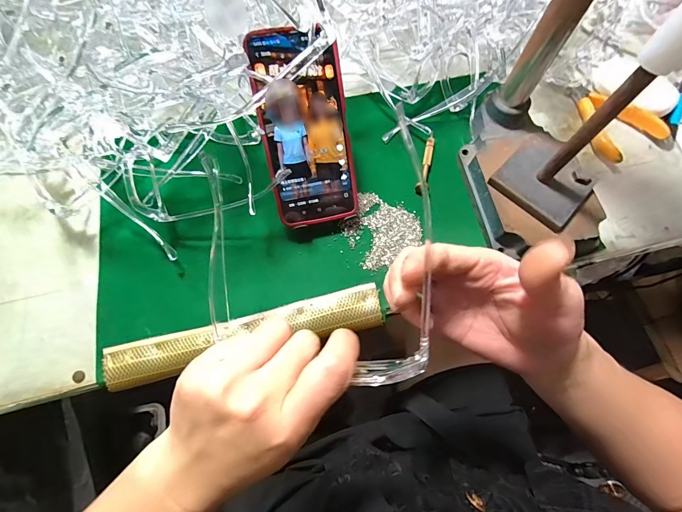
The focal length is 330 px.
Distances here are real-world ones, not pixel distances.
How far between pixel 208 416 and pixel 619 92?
33.7cm

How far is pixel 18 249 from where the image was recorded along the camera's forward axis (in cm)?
34.0

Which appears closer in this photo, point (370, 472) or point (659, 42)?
point (659, 42)

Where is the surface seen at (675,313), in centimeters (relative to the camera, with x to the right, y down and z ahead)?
(65.5, 11.2, 64.1)

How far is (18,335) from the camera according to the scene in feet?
0.997

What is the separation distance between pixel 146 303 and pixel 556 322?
33.9cm

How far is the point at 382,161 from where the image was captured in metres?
0.385

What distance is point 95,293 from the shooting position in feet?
1.060

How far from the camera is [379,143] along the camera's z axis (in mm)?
393

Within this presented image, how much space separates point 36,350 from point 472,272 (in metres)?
0.379

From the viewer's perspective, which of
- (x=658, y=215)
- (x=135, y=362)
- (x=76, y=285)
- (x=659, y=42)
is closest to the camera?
(x=659, y=42)

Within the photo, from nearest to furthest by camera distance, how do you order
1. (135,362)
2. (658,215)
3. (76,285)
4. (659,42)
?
(659,42), (135,362), (76,285), (658,215)

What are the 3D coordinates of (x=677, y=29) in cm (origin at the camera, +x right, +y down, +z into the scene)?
(19.6, -13.2, 19.1)

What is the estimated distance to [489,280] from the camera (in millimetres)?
210

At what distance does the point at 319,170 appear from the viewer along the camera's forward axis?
0.319 meters

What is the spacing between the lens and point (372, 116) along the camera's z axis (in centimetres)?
40.8

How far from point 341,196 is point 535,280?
0.658 ft

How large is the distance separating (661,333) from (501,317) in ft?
2.205

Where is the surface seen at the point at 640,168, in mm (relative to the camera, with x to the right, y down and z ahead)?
(352, -103, 385)

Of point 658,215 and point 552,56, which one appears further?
point 658,215

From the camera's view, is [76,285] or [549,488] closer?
[549,488]

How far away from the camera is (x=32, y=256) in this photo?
1.104 ft

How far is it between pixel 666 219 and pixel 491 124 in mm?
218
